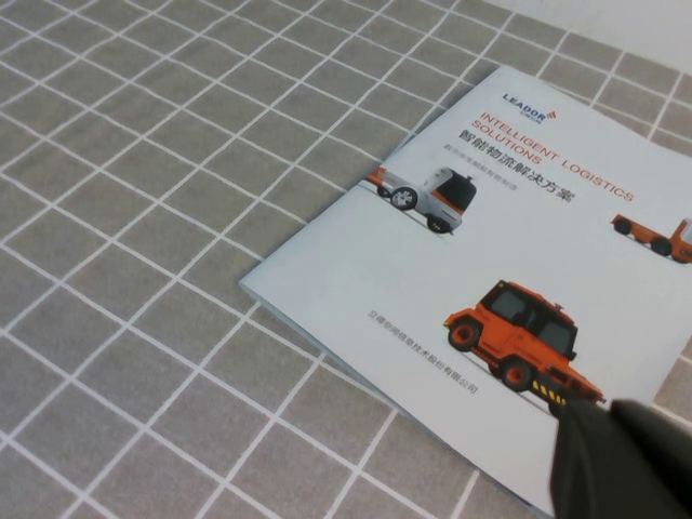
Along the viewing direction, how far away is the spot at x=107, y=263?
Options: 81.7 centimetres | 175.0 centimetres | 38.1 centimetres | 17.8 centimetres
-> 38.1 centimetres
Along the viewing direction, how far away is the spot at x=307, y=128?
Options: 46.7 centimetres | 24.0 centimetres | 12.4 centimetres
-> 46.7 centimetres
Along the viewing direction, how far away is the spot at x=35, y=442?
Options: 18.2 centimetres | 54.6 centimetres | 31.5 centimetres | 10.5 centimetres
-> 31.5 centimetres
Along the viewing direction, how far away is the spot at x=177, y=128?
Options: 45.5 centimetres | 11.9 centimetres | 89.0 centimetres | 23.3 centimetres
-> 45.5 centimetres
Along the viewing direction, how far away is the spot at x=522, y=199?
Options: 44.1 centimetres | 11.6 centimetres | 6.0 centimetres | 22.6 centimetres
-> 44.1 centimetres
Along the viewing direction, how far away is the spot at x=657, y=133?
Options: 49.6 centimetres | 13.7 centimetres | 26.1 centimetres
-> 49.6 centimetres
